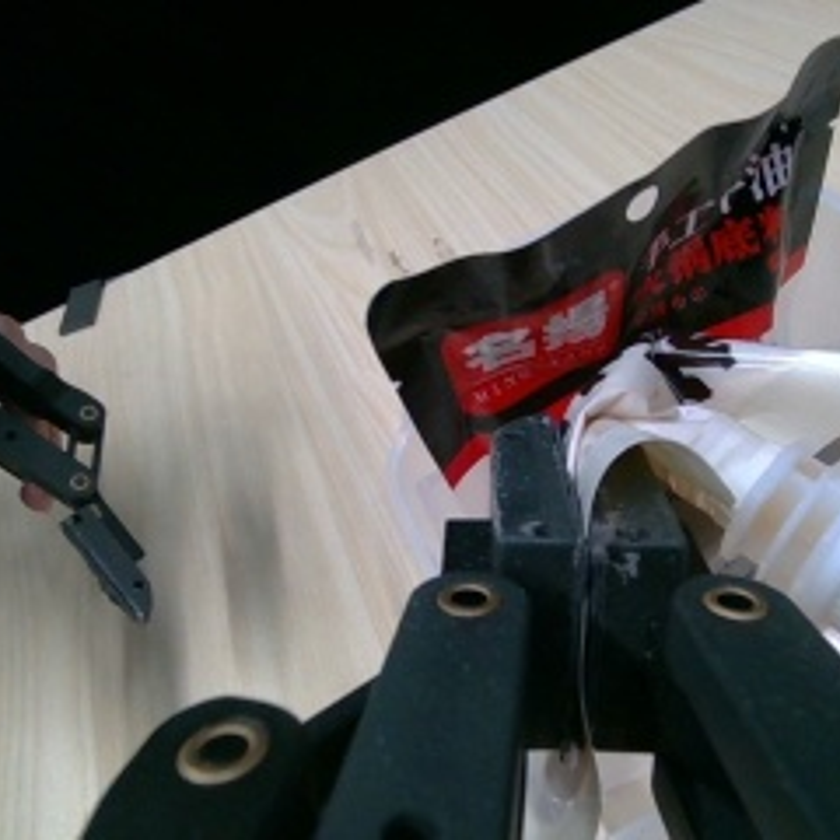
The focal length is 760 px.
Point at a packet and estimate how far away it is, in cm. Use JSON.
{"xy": [502, 327], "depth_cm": 15.9}
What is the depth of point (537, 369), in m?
0.175
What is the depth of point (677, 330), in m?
0.189
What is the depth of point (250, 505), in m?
0.315
